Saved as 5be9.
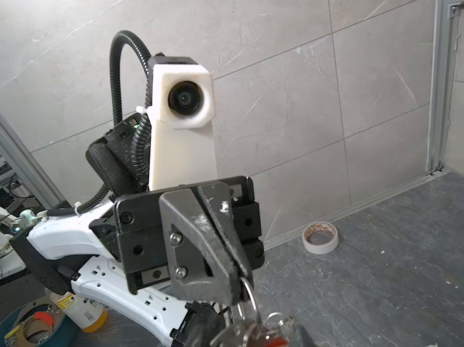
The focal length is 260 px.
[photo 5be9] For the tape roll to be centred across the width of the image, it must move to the left.
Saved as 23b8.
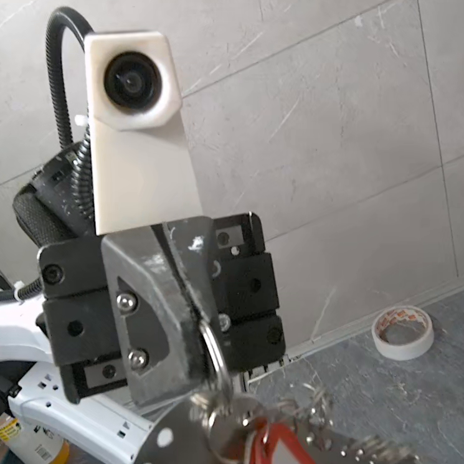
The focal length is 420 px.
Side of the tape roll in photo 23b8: right.
